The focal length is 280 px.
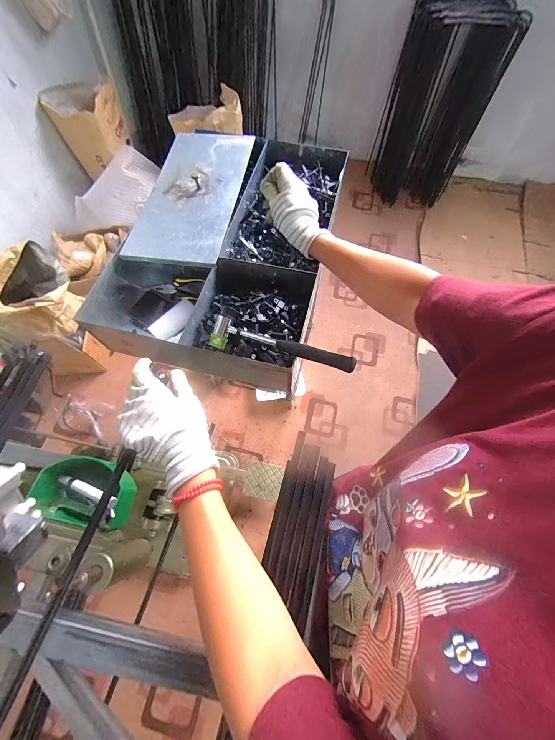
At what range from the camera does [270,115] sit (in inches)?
78.85

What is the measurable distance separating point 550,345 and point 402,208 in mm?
2252

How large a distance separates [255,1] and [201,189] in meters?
1.834

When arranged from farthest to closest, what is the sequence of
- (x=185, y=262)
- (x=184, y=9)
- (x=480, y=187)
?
1. (x=480, y=187)
2. (x=184, y=9)
3. (x=185, y=262)

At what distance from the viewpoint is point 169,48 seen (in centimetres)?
165.6

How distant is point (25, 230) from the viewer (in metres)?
1.424

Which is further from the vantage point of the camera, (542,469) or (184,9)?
(184,9)

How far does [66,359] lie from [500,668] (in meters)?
1.559

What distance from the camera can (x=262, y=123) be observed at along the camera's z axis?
200.6 centimetres

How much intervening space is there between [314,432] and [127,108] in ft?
7.121

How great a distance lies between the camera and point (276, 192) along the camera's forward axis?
0.434m

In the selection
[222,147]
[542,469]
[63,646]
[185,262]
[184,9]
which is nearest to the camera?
[542,469]

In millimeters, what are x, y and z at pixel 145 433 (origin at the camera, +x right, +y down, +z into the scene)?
(-136, 65, 292)

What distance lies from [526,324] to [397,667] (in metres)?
0.247

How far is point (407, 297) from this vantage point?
363 millimetres

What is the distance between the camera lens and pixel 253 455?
4.251 feet

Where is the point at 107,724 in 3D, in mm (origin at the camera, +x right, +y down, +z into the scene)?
(-225, 471, 375)

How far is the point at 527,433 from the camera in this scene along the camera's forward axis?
0.595ft

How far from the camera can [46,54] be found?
1321 mm

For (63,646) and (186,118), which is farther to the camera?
(186,118)

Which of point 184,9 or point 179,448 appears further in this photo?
point 184,9

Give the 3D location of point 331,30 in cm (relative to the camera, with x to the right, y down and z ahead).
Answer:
(32.2, -201.8, 167.8)

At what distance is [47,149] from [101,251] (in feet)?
1.734
